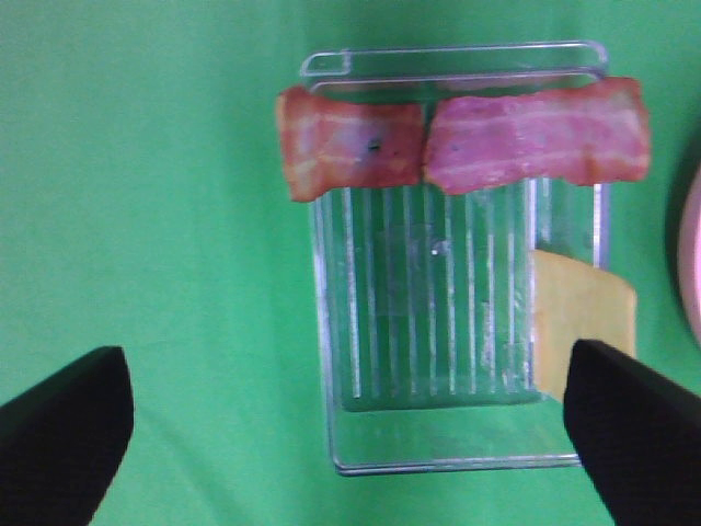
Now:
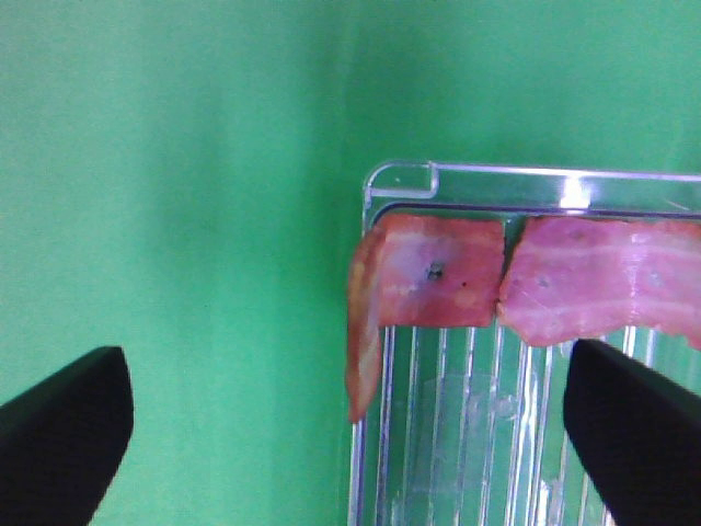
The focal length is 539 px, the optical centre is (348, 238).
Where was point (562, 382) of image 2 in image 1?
[481, 226]
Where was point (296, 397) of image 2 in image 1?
[283, 249]
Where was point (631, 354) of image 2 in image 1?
[532, 200]
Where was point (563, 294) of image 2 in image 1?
[470, 155]
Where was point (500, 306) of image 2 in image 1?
[423, 168]
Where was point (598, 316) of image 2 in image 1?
[500, 170]
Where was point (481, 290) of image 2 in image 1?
[409, 157]
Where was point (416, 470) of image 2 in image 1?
[377, 299]
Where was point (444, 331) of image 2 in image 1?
[387, 193]
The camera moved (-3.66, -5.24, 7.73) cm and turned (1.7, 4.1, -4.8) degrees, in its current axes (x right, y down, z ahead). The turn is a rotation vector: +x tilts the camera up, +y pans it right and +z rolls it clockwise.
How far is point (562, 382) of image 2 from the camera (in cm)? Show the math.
In image 1: (481, 226)
Lens distortion: small
Without the rotation = (481, 226) rotated by (-1.7, -4.1, 4.8) degrees = (441, 251)
Parallax in y = 251 - 382 = -131 px
Pixels from centre = 251 - 238 = 13 px
Depth = (focal length * move down - pixels from centre * move ahead) / parallax = (539 * (-5.24) - 13 * 7.73) / (-131) = (-2824.36 - 100.49) / (-131) = -2924.85 / (-131) = 22.3 cm
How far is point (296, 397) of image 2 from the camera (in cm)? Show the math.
In image 1: (283, 249)
Lens distortion: small
Without the rotation = (283, 249) rotated by (-1.7, -4.1, 4.8) degrees = (242, 258)
Parallax in y = 258 - 397 = -139 px
Pixels from centre = 258 - 238 = 20 px
Depth = (focal length * move down - pixels from centre * move ahead) / parallax = (539 * (-5.24) - 20 * 7.73) / (-139) = (-2824.36 - 154.6) / (-139) = -2978.96 / (-139) = 21.4 cm
